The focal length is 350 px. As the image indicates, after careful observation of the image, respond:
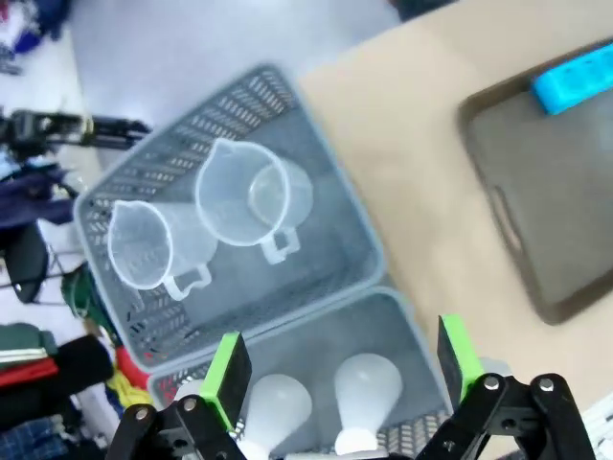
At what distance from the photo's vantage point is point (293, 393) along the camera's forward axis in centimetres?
41.9

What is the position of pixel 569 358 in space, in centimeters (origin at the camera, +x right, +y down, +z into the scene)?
(35.2, 16.6, 35.3)

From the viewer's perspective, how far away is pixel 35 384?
0.835 m

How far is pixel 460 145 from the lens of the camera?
371mm

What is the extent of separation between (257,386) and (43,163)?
5.956ft

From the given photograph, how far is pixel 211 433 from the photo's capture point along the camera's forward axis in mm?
84

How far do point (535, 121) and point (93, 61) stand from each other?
214.9 cm

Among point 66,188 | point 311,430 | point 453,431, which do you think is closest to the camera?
point 453,431

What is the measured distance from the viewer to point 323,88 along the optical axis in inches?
15.93

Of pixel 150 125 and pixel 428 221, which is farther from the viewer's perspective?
pixel 150 125

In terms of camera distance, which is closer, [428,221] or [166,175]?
[428,221]

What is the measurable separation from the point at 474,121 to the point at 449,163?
0.199 feet

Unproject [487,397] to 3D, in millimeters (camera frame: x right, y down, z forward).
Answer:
(51, 46, 83)

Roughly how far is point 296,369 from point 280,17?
1430 mm

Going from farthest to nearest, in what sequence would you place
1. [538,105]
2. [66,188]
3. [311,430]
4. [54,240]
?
[54,240], [66,188], [311,430], [538,105]

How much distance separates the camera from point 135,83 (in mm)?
1507

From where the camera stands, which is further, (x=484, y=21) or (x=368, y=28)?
(x=368, y=28)

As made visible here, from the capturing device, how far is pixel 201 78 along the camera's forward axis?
1.417 meters

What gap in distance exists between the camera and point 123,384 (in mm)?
1339

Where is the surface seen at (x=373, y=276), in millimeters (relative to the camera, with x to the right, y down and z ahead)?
(53, 33, 280)

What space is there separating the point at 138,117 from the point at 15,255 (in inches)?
36.56

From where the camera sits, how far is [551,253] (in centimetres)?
35.0

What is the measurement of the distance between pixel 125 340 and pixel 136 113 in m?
1.530
